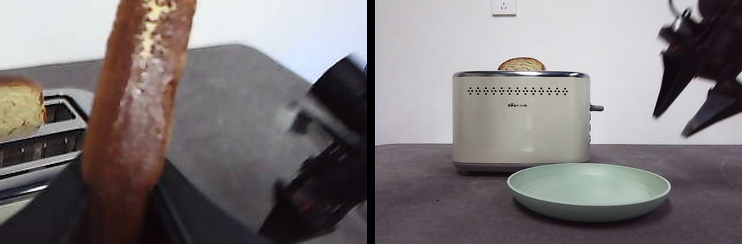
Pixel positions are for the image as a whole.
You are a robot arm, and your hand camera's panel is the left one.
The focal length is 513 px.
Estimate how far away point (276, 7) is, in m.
1.398
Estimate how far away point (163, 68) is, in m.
0.102
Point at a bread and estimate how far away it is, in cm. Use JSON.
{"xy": [143, 111], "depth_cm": 10.0}
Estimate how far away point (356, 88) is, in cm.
47.9
